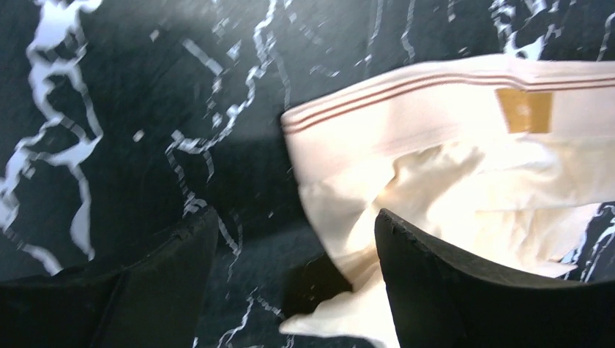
**What distance is point (x=239, y=36) from the camera at (millimeters)? Roughly is fine.**
125mm

**Give me the depth of point (x=588, y=42). Report lengths in millimeters. Roughly is fine.**
190mm

**If you stretched a string from point (x=124, y=287) straight to point (x=399, y=246), how long would it be (millimeters)? Roughly is fine.**
86mm

**Is point (x=399, y=246) nearer the camera than point (x=99, y=294), or is it the reverse?**
Point (x=99, y=294)

**By how much does the camera's distance to point (x=29, y=114) exceed its distance to point (x=124, y=287) (millimeters)? Roughly is fine.**
42mm

**please estimate depth for point (x=157, y=265)
Report lengths in millimeters. Roughly is fine.**
85mm

**How much is the distance from point (x=29, y=114) to point (x=588, y=42) (millimeters)? Roughly is fine.**
284mm

